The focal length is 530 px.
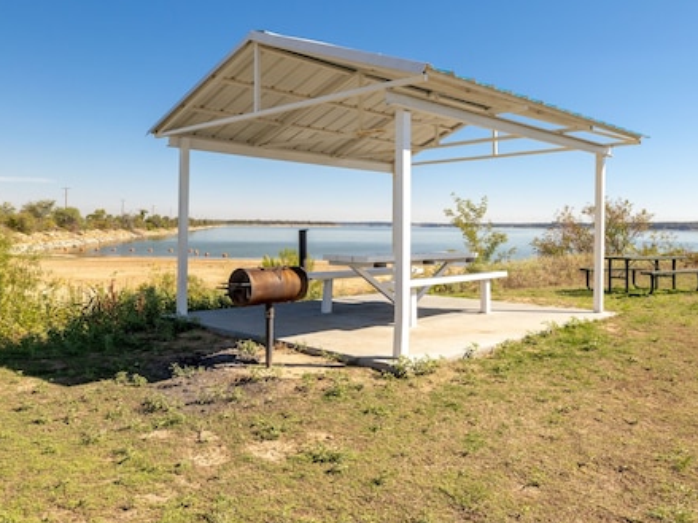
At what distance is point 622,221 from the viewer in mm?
17559

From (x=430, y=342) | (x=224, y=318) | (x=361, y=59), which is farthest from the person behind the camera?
(x=224, y=318)

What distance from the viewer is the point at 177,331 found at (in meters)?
7.31

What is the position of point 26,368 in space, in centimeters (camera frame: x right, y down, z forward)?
(-323, 106, 554)

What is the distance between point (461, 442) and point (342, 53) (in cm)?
370

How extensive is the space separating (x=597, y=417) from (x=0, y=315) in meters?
6.71

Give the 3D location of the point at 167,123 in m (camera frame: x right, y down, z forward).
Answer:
(-2.62, -2.02, 7.72)

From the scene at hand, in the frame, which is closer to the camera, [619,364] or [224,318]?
[619,364]

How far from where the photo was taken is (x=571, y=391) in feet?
14.8

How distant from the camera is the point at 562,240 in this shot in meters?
19.5

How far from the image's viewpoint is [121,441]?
3.56m

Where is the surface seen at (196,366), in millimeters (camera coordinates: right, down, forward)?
(-1525, 1046, 5466)

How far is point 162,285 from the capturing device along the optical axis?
31.5 ft

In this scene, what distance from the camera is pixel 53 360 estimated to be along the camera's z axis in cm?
589

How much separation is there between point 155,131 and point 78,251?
4206 cm

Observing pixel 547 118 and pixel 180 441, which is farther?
pixel 547 118

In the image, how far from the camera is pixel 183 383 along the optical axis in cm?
484

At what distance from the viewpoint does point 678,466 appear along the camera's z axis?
10.0 ft

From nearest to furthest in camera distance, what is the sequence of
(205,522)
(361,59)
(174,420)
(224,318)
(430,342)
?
(205,522)
(174,420)
(361,59)
(430,342)
(224,318)

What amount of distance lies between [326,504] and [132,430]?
67.8 inches

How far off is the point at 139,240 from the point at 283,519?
262ft

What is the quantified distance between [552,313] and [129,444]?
21.4 feet

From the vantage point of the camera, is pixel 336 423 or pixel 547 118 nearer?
pixel 336 423
